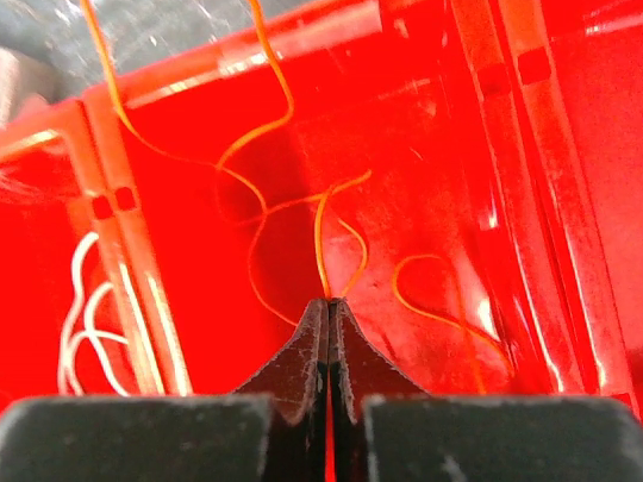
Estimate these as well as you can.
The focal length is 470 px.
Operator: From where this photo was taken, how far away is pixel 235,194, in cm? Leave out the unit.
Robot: 20.6
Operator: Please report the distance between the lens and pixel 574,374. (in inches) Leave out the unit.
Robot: 4.6
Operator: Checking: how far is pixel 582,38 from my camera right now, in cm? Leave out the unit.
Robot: 17.8
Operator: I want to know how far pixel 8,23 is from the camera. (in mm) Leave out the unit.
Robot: 241
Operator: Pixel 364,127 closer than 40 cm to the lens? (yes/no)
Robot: Yes.
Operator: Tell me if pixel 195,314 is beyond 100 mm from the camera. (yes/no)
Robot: Yes.
